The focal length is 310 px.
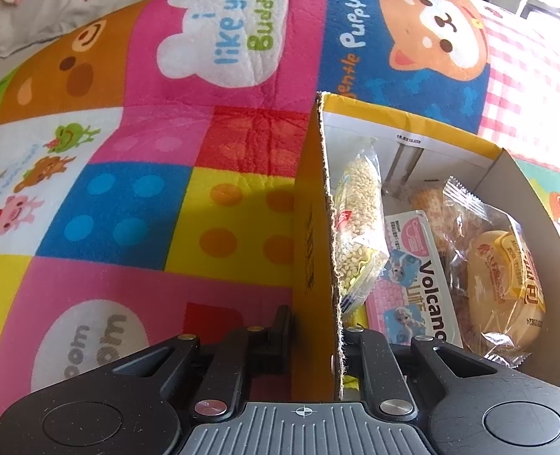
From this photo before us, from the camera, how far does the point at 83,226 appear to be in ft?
0.61

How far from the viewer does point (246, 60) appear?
27.6 centimetres

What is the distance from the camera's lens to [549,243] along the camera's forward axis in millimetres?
139

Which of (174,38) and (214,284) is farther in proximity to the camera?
(174,38)

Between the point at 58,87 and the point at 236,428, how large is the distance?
37.3 cm

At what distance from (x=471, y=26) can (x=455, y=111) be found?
4.72 inches

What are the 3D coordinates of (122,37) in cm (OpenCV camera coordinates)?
(-17.1, -20.1, 25.7)

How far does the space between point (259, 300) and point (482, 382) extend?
0.13 m

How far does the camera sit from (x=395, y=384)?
0.208 ft

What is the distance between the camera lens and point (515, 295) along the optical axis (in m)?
0.12

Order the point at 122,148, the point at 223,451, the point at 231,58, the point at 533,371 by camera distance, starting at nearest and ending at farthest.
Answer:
1. the point at 223,451
2. the point at 533,371
3. the point at 122,148
4. the point at 231,58

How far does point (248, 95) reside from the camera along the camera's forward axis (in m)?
0.29

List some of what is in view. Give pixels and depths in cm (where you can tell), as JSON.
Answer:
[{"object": "pink Volcano box", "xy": [420, 281], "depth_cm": 14.1}, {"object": "wrapped bun", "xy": [500, 286], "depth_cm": 12.6}, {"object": "yellow cardboard box", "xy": [314, 257]}, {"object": "grain packet", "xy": [360, 223], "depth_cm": 13.7}]

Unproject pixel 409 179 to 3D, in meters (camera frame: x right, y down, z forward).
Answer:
(0.096, -0.036, 0.217)

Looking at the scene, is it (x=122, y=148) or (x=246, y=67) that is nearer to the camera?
(x=122, y=148)

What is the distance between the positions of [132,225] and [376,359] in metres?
0.17

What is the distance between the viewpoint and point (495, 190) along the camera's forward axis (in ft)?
0.63

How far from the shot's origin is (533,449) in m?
0.03
